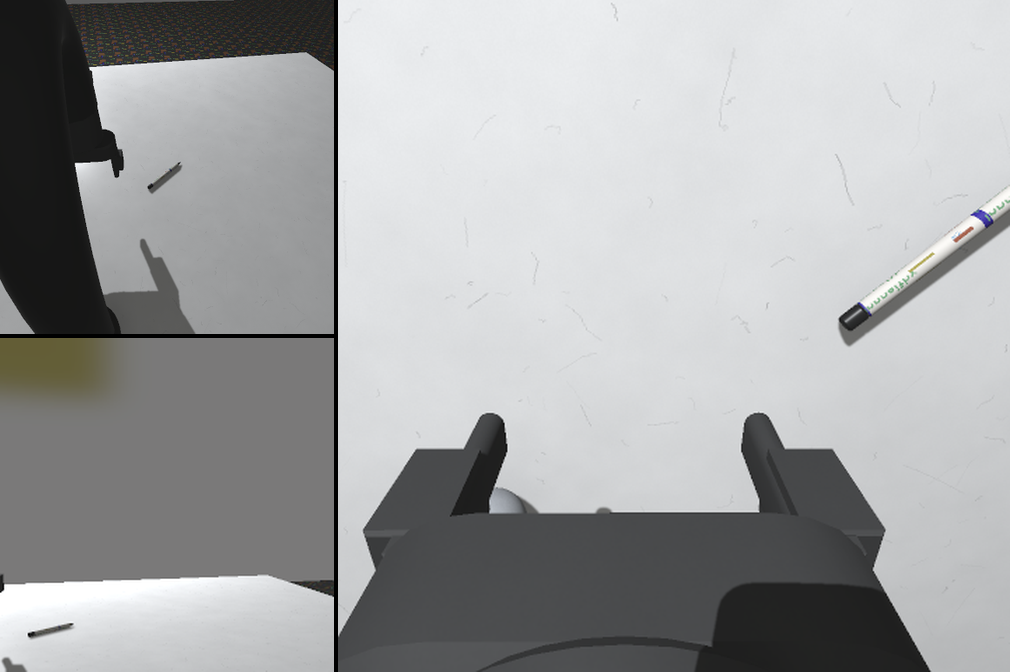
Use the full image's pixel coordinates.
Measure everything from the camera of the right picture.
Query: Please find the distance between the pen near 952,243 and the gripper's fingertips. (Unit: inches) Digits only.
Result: 6.5
